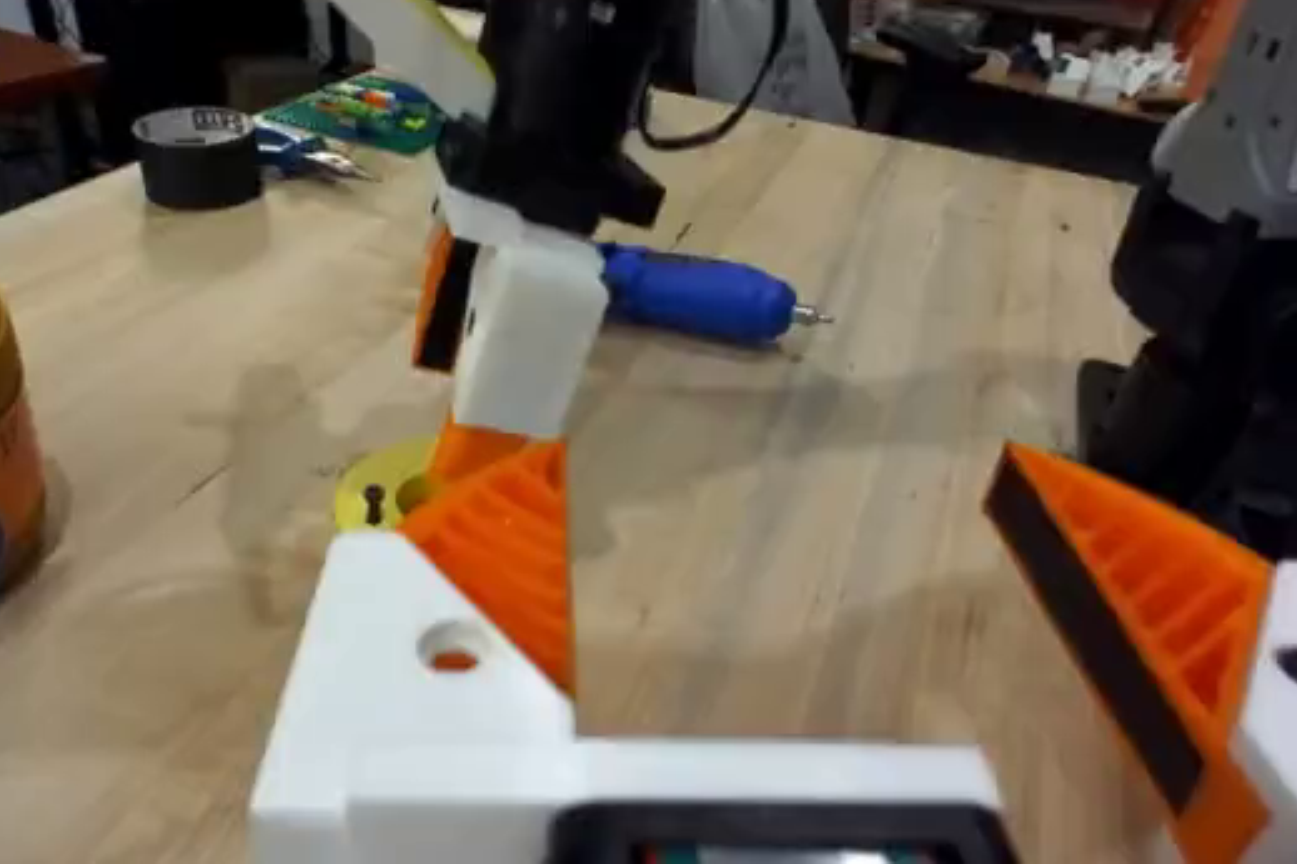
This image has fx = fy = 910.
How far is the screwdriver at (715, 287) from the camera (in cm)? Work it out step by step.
True span ≈ 4.5 cm
Edge pixels: (706, 335), (720, 262)
Apparent span = √((720 − 706)² + (335 − 262)²) = 74 px
Depth = focal length × true span / apparent span = 910 × 4.5 / 74 = 55.3 cm
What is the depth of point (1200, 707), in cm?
17.2
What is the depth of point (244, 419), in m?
0.470
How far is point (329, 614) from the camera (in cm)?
13.2
